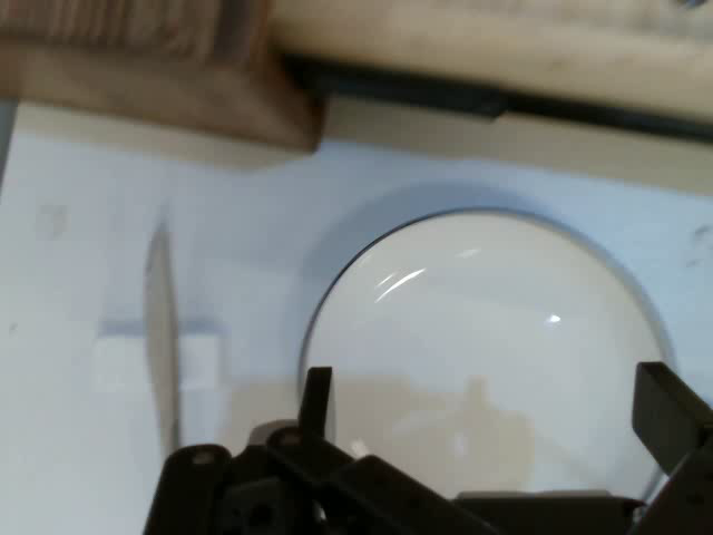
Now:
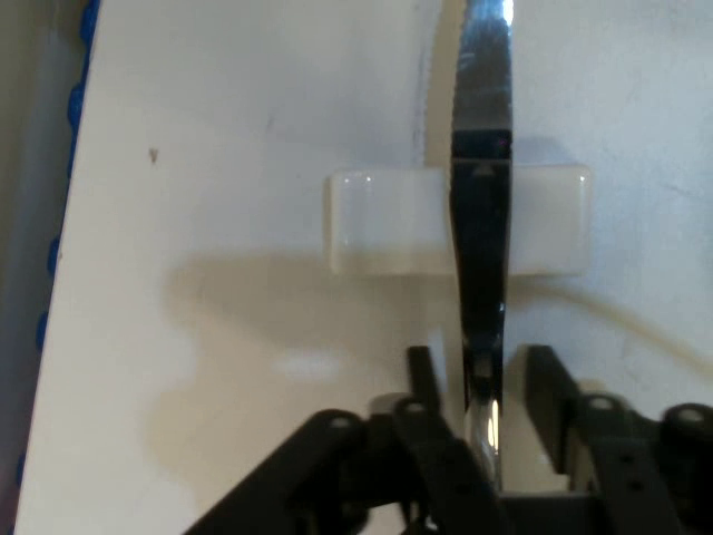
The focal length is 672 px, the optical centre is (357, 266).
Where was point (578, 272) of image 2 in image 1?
[224, 382]
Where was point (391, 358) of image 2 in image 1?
[135, 431]
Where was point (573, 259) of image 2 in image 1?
[219, 376]
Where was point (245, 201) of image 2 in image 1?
[62, 346]
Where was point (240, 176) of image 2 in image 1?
[60, 333]
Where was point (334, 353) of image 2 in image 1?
[105, 429]
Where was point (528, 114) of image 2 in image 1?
[204, 301]
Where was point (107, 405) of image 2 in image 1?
out of view
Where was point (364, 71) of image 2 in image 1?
[124, 279]
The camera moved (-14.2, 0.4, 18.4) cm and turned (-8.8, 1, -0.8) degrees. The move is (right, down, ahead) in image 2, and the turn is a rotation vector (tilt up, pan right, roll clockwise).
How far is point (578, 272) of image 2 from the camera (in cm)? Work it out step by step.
Same point in image 1: (224, 382)
Lens distortion: small
With the camera's turn undone = (224, 382) rotated by (8.8, -1, 0.8) degrees = (213, 276)
Parallax in x = 213 − 578 = -365 px
Pixels from centre = 213 − 357 = -144 px
Depth = (focal length × move right − pixels from centre × move ahead) ÷ parallax = (672 × (-14.2) − (-144) × 18.4) ÷ (-365) = (-9542.4 − (-2649.6)) ÷ (-365) = -6892.8 ÷ (-365) = 18.9 cm
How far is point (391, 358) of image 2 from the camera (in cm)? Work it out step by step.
Same point in image 1: (135, 431)
Lens distortion: small
With the camera's turn undone = (135, 431) rotated by (8.8, -1, 0.8) degrees = (126, 322)
Parallax in x = 126 − 391 = -265 px
Pixels from centre = 126 − 357 = -231 px
Depth = (focal length × move right − pixels from centre × move ahead) ÷ parallax = (672 × (-14.2) − (-231) × 18.4) ÷ (-265) = (-9542.4 − (-4250.4)) ÷ (-265) = -5292 ÷ (-265) = 20.0 cm
